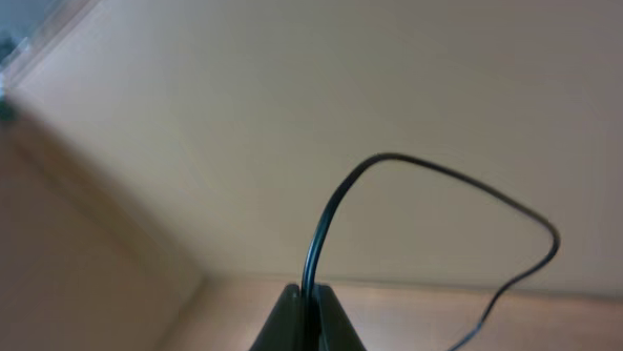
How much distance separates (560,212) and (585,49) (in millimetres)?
239

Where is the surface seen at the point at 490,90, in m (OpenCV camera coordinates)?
(0.218, -0.104, 0.415)

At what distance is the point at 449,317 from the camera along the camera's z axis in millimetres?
640

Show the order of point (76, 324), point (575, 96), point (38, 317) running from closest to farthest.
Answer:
point (575, 96) → point (38, 317) → point (76, 324)

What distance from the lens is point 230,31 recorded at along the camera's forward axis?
47.2 centimetres

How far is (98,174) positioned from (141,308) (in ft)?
1.32

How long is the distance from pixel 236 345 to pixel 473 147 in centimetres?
72.6

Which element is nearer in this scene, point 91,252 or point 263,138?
point 263,138

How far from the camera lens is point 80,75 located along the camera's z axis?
0.65 metres

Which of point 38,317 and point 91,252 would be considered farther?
point 91,252

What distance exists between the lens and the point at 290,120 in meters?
0.55

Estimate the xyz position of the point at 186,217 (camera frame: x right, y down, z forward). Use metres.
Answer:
(-0.333, 0.110, 0.903)

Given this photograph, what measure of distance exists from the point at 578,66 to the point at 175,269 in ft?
3.60

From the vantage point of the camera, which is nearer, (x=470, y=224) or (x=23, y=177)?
(x=470, y=224)

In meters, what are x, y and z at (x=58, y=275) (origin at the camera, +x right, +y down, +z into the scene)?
(-0.634, 0.251, 0.841)

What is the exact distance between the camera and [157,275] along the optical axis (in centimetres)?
103.0

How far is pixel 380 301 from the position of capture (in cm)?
74.4

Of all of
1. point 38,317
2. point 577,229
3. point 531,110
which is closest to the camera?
point 531,110

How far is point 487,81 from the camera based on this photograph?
0.41 metres

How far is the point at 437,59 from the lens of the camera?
41.1 centimetres

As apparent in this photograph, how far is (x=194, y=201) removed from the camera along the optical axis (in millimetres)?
829

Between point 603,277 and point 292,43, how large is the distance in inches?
23.39

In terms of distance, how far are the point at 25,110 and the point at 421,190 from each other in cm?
92.5
